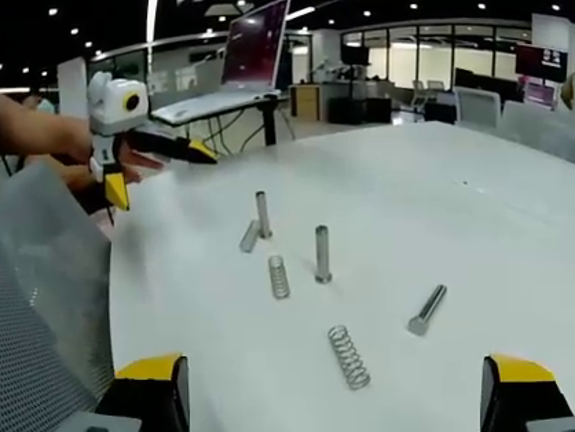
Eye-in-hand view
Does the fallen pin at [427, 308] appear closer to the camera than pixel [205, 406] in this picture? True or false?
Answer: false
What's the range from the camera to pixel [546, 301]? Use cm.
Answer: Depth: 19.7 cm.
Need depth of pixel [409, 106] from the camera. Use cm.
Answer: Approximately 531.7 cm.
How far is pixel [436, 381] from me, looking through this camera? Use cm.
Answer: It's 16.3 cm away.
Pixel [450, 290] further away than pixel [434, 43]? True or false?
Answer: false
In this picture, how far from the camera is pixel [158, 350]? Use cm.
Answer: Roughly 21.4 cm from the viewpoint.
